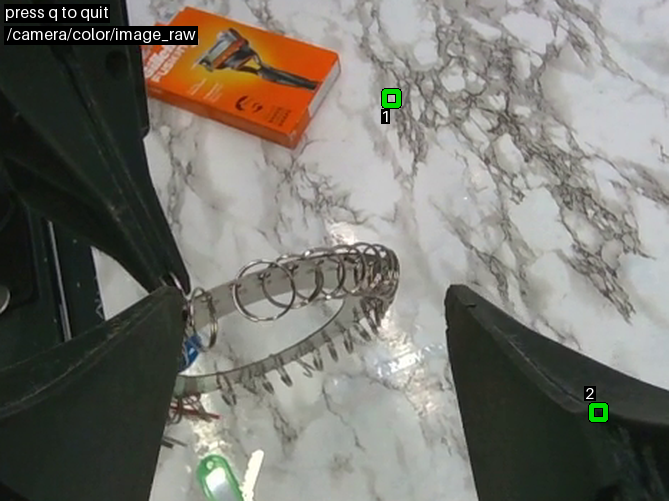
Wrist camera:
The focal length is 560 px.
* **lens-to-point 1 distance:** 52 cm
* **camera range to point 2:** 7 cm
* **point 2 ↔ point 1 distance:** 48 cm
